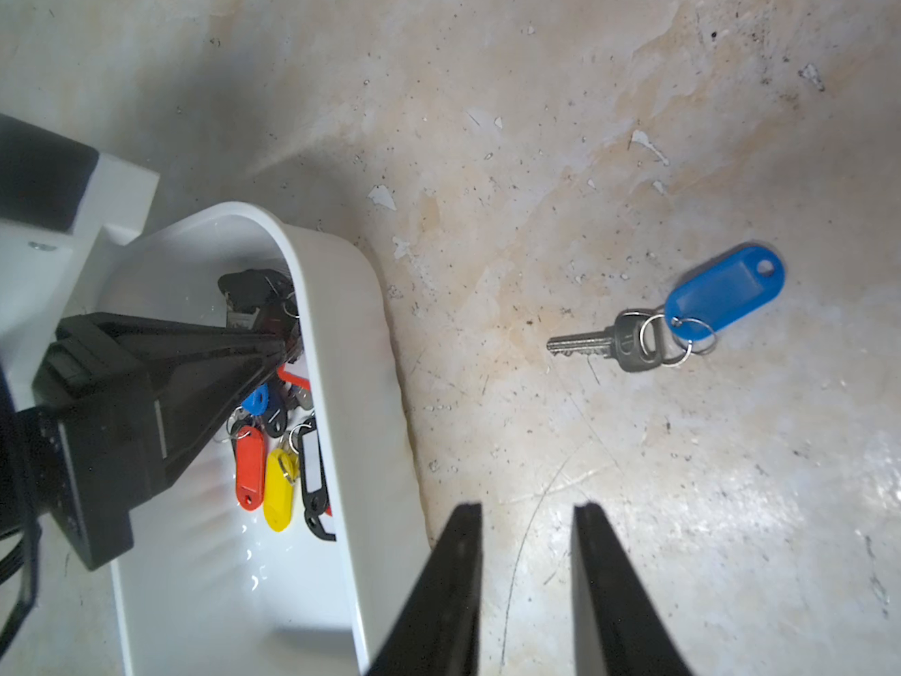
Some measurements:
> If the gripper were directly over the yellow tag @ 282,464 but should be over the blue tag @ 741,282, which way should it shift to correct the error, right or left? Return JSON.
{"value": "right"}
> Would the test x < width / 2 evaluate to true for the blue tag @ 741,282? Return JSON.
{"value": "no"}
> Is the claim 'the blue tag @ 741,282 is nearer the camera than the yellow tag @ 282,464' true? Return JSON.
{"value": "yes"}
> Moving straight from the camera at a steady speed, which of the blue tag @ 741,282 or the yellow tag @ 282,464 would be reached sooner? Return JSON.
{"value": "the blue tag"}
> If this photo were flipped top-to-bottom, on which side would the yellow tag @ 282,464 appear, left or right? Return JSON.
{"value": "left"}
